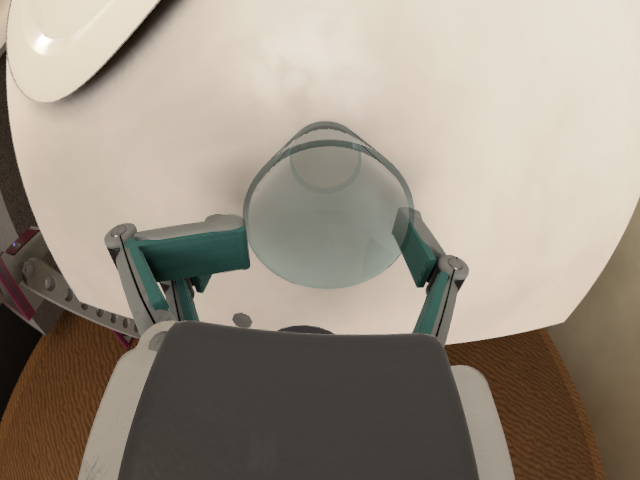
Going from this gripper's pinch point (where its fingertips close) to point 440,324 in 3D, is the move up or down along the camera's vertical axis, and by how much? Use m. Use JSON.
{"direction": "down", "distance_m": 0.038}

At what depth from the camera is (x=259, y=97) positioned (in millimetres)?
133

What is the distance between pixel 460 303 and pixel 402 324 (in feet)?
0.241

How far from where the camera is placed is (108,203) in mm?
172

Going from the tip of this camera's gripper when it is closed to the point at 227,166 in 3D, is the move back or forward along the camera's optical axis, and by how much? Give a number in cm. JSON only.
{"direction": "forward", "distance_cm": 2.8}

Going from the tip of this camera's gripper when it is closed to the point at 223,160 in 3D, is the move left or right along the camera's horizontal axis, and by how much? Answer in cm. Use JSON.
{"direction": "left", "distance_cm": 6.3}

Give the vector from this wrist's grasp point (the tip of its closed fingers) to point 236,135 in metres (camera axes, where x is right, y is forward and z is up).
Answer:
(-0.051, 0.015, 0.060)

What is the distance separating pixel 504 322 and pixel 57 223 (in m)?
0.638

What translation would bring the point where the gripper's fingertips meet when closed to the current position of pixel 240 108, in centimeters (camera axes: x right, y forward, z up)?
(-4.6, 0.5, 7.5)

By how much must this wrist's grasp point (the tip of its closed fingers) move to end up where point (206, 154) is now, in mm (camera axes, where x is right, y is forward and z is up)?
(-76, 22, 50)

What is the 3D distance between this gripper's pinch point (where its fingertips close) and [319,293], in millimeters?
116

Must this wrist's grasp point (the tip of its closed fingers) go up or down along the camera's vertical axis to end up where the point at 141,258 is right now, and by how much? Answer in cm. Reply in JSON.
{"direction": "down", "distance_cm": 1.6}

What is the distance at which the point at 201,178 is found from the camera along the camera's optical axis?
16.4 cm

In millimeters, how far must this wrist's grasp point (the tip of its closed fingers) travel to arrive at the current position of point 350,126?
68

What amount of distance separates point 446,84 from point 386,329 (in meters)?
0.253

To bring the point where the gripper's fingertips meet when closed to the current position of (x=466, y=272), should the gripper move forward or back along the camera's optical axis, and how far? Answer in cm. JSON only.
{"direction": "back", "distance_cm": 4.2}

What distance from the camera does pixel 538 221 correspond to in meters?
0.181

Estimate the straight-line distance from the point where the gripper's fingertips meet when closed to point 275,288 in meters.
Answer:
0.117

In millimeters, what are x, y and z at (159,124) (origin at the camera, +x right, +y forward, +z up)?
(-117, 138, 84)

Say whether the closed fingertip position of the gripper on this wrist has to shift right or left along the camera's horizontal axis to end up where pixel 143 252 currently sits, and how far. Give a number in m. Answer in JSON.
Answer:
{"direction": "left", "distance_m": 0.056}
